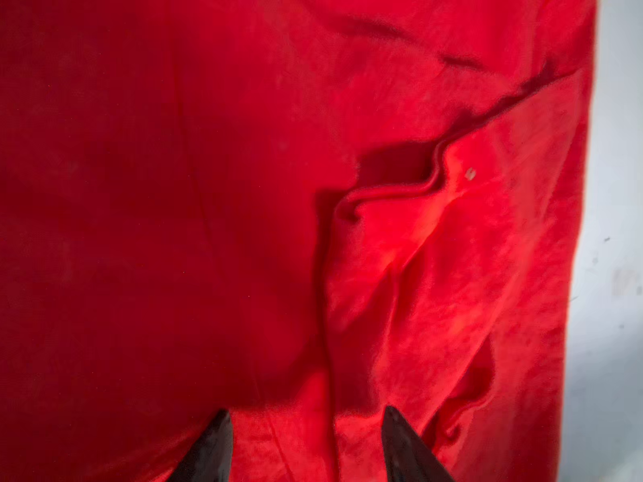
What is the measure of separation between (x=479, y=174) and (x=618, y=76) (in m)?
0.132

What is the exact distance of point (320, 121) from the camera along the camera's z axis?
0.315ft

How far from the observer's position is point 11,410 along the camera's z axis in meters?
0.069

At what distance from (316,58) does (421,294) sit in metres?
0.093

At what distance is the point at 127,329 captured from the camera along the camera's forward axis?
0.082 metres

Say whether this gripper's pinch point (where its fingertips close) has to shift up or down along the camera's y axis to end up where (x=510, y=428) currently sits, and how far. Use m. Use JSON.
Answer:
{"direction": "down", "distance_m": 0.052}

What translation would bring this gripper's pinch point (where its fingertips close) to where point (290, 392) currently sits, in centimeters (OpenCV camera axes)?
(-0.8, 0.1, 0.8)

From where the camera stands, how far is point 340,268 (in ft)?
0.329

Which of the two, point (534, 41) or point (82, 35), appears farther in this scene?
point (534, 41)

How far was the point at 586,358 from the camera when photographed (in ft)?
0.655

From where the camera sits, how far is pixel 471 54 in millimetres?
118

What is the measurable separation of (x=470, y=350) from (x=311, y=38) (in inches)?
5.47

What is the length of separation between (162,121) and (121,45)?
1.9 cm

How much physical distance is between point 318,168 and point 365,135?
0.022 metres

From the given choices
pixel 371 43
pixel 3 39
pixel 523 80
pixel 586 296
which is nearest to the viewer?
pixel 3 39

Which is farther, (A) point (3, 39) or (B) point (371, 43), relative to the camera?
(B) point (371, 43)

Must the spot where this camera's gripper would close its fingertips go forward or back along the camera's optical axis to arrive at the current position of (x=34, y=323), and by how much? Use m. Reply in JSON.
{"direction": "back", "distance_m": 0.022}

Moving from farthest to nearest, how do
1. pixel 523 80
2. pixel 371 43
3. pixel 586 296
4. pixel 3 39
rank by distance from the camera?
pixel 586 296
pixel 523 80
pixel 371 43
pixel 3 39

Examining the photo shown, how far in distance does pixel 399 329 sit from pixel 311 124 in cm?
8.4

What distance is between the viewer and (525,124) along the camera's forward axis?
13.1 cm

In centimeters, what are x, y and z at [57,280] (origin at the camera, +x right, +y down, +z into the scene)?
(-7.6, 1.1, 7.4)

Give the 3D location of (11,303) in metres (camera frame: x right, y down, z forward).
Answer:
(-0.085, 0.016, 0.069)

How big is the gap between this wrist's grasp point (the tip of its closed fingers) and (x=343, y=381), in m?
0.018

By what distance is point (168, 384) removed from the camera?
0.279 feet

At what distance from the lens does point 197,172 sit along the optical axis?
85mm

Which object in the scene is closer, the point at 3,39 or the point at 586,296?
the point at 3,39

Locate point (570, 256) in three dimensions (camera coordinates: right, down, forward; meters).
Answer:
(0.144, 0.008, 0.163)
